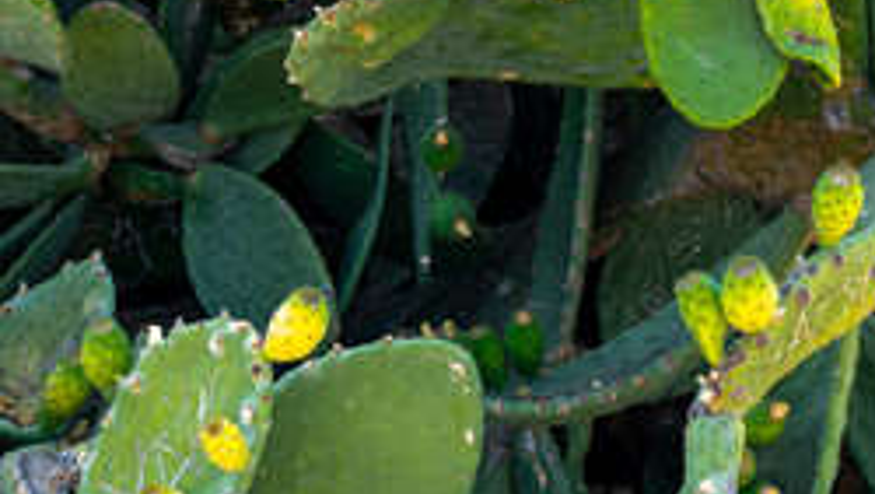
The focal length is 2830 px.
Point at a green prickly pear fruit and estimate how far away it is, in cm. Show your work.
Position in the image: (701, 313)
Endpoints: (691, 275), (715, 362)
Size in pixels = √((715 − 691)² + (362 − 275)²) = 90 px
Physical size ≈ 6.9 cm
Depth = focal length × physical size / size in pixels = 2830 × 6.9 / 90 = 217.0 cm
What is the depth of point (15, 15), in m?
2.439
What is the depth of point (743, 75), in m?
2.300
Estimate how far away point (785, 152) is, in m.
2.629
